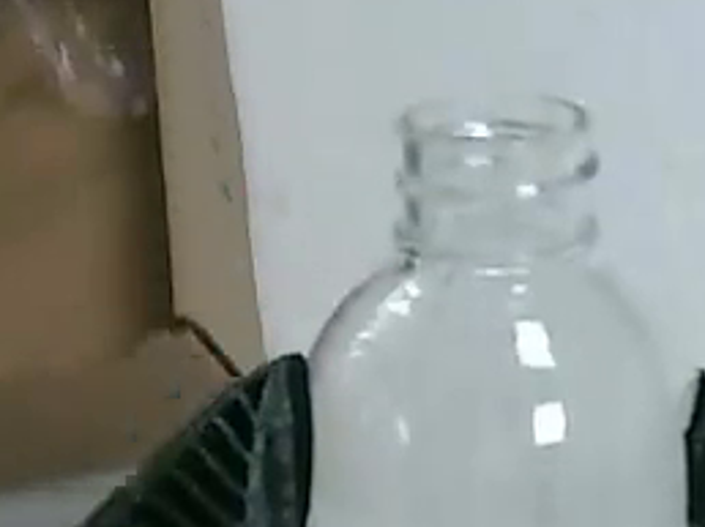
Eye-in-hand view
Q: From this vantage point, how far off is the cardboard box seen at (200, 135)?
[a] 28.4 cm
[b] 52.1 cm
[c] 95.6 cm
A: a
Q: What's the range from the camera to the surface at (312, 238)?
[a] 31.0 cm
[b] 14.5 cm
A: a
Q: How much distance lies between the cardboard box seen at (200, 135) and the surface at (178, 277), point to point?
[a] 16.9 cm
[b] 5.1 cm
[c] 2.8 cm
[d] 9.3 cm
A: b
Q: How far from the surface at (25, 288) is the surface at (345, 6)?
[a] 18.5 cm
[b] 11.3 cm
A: b
